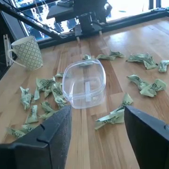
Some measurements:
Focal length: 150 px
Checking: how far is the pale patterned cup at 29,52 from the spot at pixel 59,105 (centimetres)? Going straight from the pale patterned cup at 29,52 to the spot at pixel 59,105 covers 26.1 centimetres.
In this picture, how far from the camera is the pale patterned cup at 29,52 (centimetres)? In this image, the depth of the pale patterned cup at 29,52 is roughly 50.7 centimetres.
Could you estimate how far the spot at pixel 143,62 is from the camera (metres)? Looking through the camera, the spot at pixel 143,62 is about 0.417 metres away.
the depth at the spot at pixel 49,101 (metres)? Relative to the camera, the spot at pixel 49,101 sits at a depth of 0.376 metres.
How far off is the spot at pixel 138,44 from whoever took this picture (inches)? The camera sees the spot at pixel 138,44 at a depth of 20.3 inches.
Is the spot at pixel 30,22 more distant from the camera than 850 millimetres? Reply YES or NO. NO.
